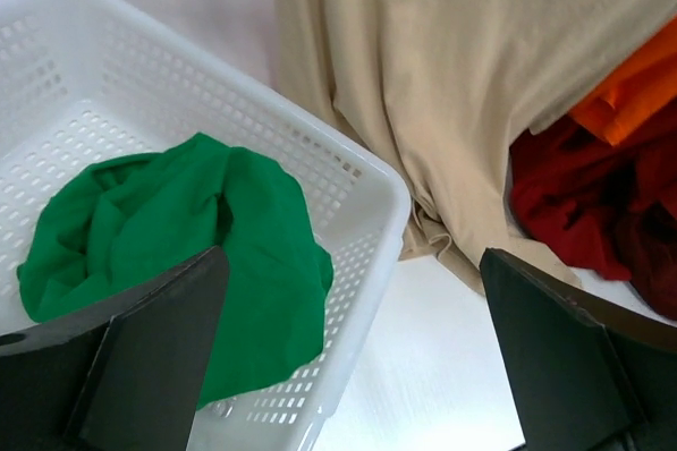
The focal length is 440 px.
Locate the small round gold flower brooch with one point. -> I can't find the small round gold flower brooch in this picture.
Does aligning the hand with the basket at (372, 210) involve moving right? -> yes
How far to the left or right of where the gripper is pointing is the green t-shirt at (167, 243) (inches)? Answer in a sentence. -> For the fingers to line up with the green t-shirt at (167, 243), the hand should shift 4.4 inches left.
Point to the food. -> I can't see the food here.
